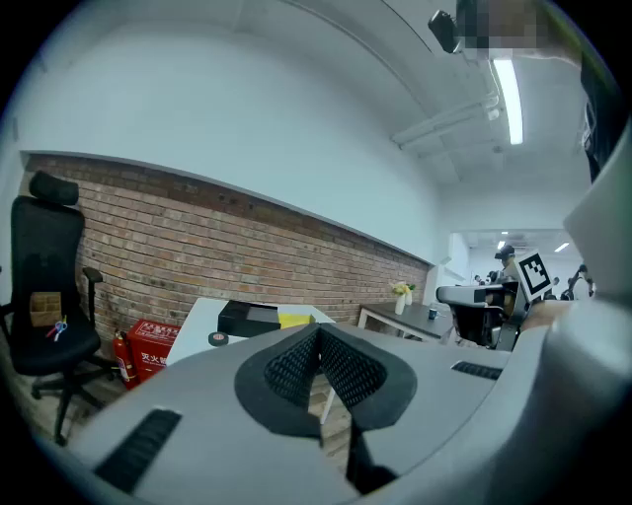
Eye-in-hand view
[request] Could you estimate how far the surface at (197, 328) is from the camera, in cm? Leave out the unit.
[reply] 44.8
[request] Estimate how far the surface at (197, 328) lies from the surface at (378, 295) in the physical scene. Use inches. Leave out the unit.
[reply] 64.2
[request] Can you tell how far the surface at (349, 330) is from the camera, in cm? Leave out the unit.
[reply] 9.4
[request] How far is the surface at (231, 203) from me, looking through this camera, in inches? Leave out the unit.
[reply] 32.2
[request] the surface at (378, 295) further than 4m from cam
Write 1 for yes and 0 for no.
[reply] 0
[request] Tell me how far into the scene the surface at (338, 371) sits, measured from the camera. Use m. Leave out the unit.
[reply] 0.081
